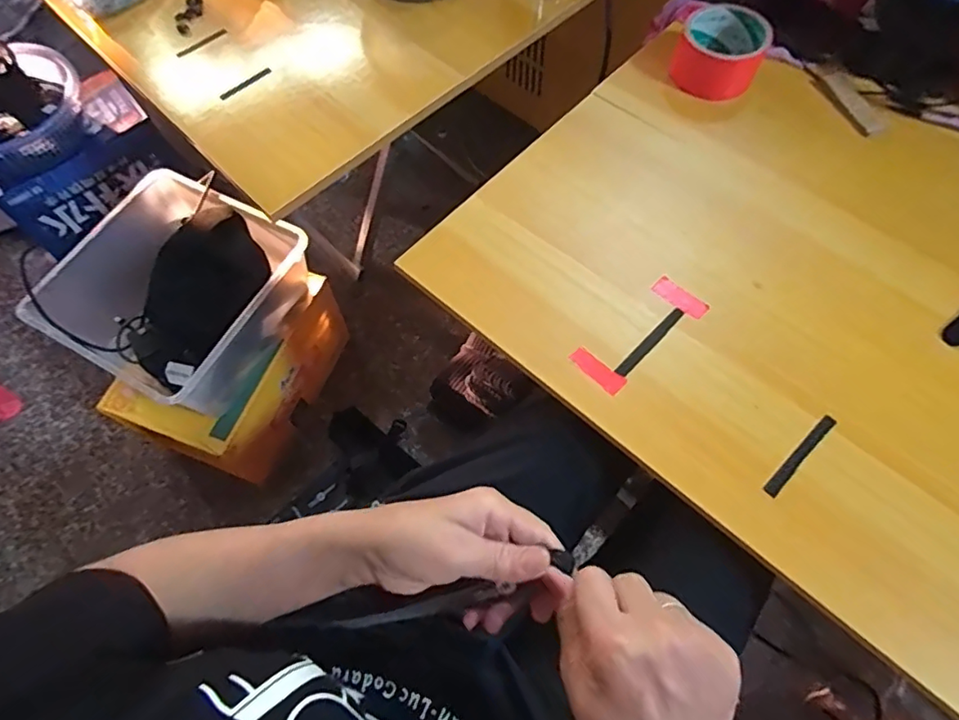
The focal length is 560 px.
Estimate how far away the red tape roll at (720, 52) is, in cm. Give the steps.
Opposite edges: (739, 5), (703, 99)
Actual size ≈ 10.4 cm
Apparent size = √((739 - 703)² + (99 - 5)²) = 101 px
Distance = focal length × actual size / apparent size = 560 × 10.4 / 101 = 57.7 cm
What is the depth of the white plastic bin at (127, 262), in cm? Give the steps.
Opposite edges: (91, 230), (279, 344)
Actual size ≈ 32.7 cm
Apparent size = √((279 - 91)² + (344 - 230)²) = 220 px
Distance = focal length × actual size / apparent size = 560 × 32.7 / 220 = 83.2 cm
